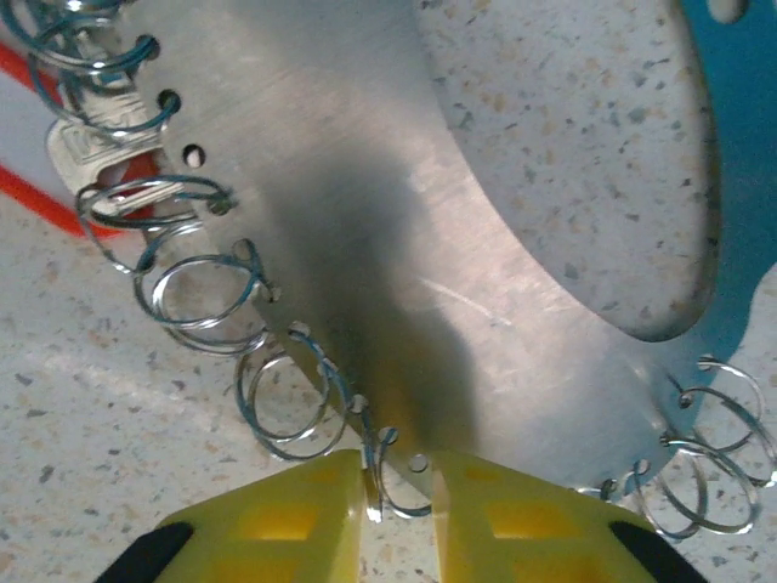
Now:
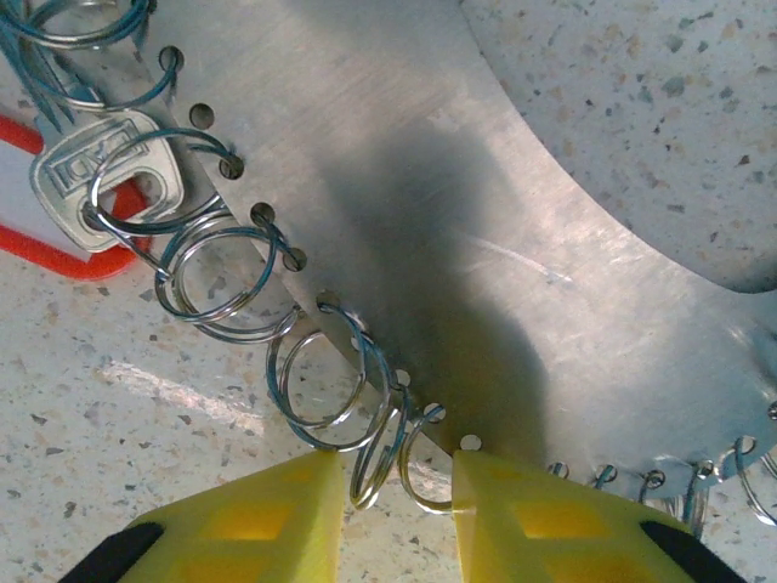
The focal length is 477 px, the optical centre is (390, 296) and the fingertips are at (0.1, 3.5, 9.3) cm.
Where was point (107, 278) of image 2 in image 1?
[107, 240]
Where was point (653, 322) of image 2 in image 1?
[575, 362]
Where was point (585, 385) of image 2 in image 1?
[518, 414]
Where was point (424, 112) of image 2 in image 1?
[397, 172]
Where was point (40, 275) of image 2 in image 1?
[43, 232]
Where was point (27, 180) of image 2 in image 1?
[41, 135]
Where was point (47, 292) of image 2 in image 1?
[49, 251]
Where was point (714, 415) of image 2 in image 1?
[619, 442]
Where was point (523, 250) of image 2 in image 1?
[473, 296]
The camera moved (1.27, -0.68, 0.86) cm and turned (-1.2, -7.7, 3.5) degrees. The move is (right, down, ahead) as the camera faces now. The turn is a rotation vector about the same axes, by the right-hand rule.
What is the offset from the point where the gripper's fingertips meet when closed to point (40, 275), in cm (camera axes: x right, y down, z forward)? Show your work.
In image 1: (43, 232)
Lens distortion: small
Without the rotation = (43, 232) rotated by (1.2, 7.7, -3.5) degrees = (129, 245)
Disparity in x = 129 - 40 = 89 px
Pixels from centre = 129 - 390 = -261 px
Depth = (focal length × move right - pixels from centre × move ahead) / disparity = (477 × 1.27 - (-261) × 0.86) / 89 = (605.79 - (-224.46)) / 89 = 830.25 / 89 = 9.3 cm
Right of the camera = (x - centre x) × depth / focal length = (40 - 390) × 9.3 / 477 = -6.8 cm
Down from the camera = (y - centre y) × depth / focal length = (275 - 296) × 9.3 / 477 = -0.4 cm
Offset = (right, down, depth) - fingertips = (-6.8, -0.4, 9.3) - (0.1, 3.5, 9.3) = (-6.9, -3.9, 0.0) cm
If I closed now, would that point be between the fingertips? no
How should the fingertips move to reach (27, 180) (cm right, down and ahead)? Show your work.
In image 1: (41, 135)
Lens distortion: small
Without the rotation = (41, 135) rotated by (1.2, 7.7, -3.5) degrees = (121, 156)
Disparity in x = 121 - 27 = 94 px
Pixels from centre = 121 - 390 = -269 px
Depth = (focal length × move right - pixels from centre × move ahead) / disparity = (477 × 1.27 - (-269) × 0.86) / 94 = (605.79 - (-231.34)) / 94 = 837.13 / 94 = 8.9 cm
Right of the camera = (x - centre x) × depth / focal length = (27 - 390) × 8.9 / 477 = -6.8 cm
Down from the camera = (y - centre y) × depth / focal length = (180 - 296) × 8.9 / 477 = -2.2 cm
Offset = (right, down, depth) - fingertips = (-6.8, -2.2, 8.9) - (0.1, 3.5, 9.3) = (-6.9, -5.7, -0.4) cm
If I closed now, would that point be between the fingertips? no
